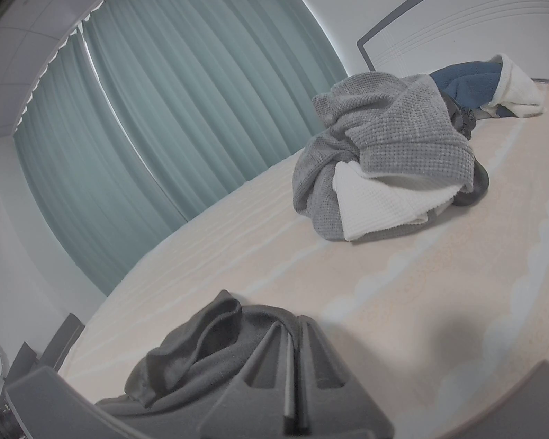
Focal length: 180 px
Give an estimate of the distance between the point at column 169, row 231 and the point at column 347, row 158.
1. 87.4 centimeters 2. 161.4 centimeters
2

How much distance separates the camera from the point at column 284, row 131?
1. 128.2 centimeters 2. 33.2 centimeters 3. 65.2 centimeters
1

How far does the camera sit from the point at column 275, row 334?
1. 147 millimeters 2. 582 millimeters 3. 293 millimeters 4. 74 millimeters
4

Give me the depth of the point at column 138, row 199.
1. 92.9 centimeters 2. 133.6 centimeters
2

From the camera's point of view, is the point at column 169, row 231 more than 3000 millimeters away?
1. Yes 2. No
2

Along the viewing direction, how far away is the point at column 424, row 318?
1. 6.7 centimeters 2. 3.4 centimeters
1

